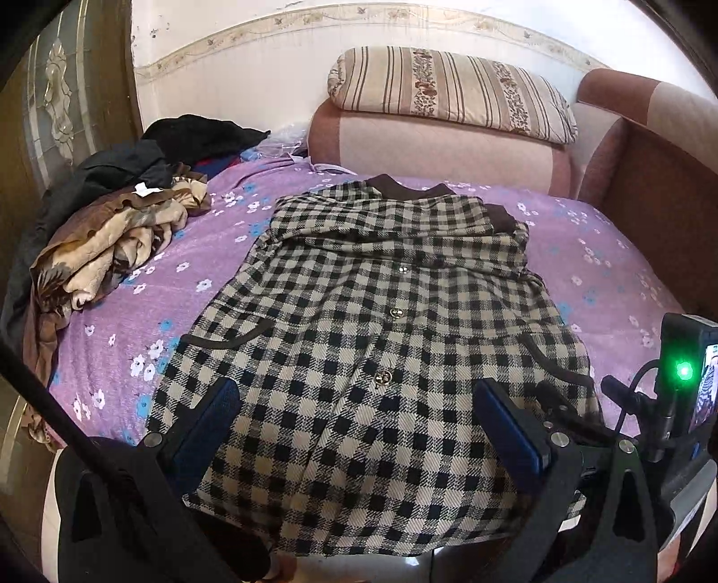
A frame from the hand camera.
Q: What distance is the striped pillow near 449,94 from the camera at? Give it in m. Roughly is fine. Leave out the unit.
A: 0.56
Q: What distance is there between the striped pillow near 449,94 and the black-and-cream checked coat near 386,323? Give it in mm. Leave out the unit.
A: 670
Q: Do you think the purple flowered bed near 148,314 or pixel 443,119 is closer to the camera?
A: purple flowered bed near 148,314
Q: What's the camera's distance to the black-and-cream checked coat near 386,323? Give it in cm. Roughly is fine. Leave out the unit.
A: 28
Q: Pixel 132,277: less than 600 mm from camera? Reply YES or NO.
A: YES
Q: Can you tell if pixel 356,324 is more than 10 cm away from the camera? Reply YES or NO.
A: YES
